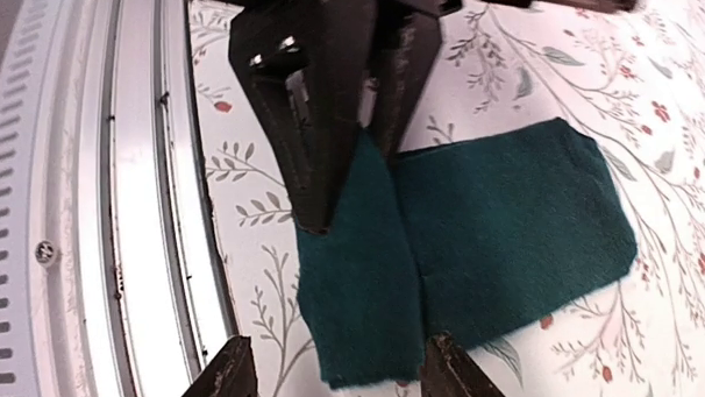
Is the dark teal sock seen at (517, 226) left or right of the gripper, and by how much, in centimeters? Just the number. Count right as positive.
+7.5

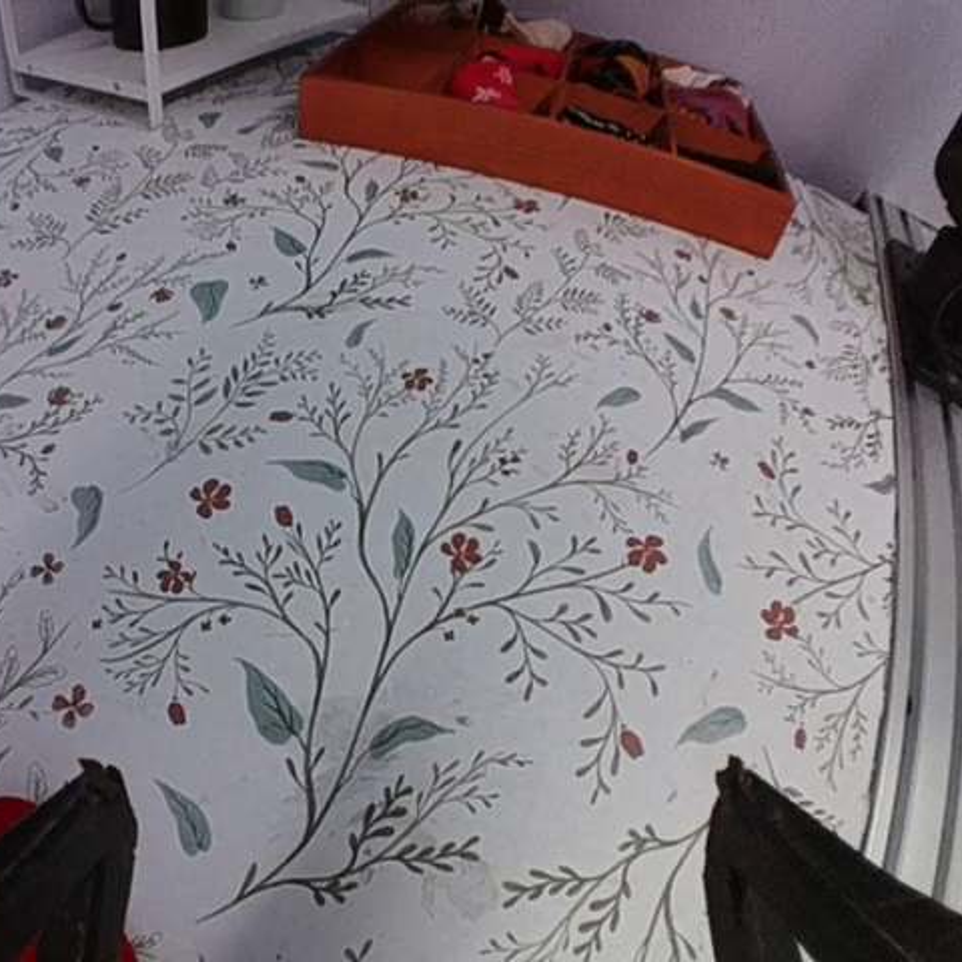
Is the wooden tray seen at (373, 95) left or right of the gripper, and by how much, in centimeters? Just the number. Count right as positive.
-2.8

